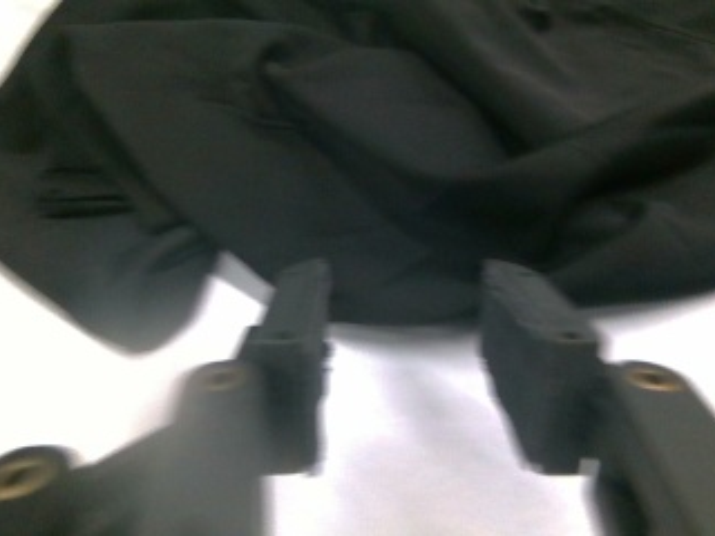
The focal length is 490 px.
What's the range from the camera to point [72, 340]? Use a full sentence. Point [72, 340] lies at roughly 14 centimetres from the camera.
What depth would a depth sensor at the camera report for point [155, 400]? Use a full sentence. The distance from the camera to point [155, 400] is 13 centimetres.
Is the gap between the camera and point [700, 148] smaller than 10 centimetres? no
